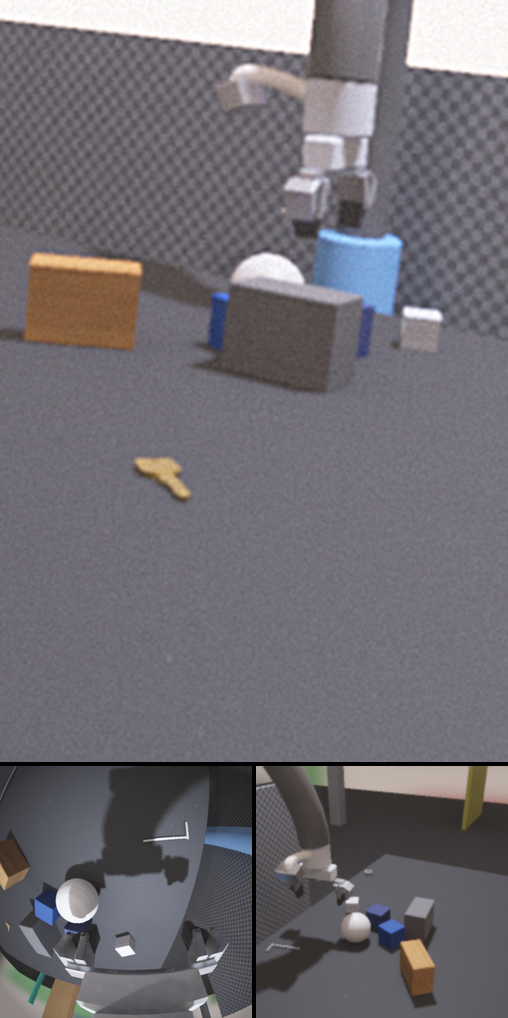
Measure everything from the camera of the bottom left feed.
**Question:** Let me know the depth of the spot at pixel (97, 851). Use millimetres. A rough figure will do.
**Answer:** 146 mm

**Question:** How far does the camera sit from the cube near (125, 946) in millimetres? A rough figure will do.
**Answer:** 184 mm

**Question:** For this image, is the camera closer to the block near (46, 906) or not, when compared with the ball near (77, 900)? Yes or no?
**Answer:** no

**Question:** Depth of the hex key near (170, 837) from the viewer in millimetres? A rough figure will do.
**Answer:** 128 mm

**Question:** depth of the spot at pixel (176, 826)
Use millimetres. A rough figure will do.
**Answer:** 124 mm

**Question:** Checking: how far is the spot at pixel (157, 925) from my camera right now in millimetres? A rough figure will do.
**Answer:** 192 mm

